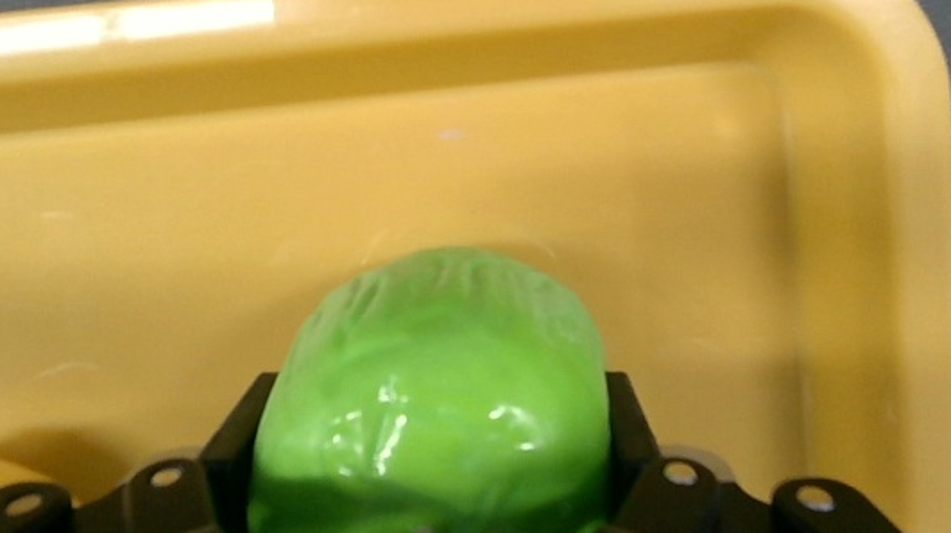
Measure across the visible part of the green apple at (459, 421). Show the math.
True size ~ 6.1 cm
Opposite edges: (260, 421), (609, 421)
Size in pixels = 609 - 260 = 349 px
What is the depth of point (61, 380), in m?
0.17
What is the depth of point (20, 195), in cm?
16.6
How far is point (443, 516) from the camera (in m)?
0.11
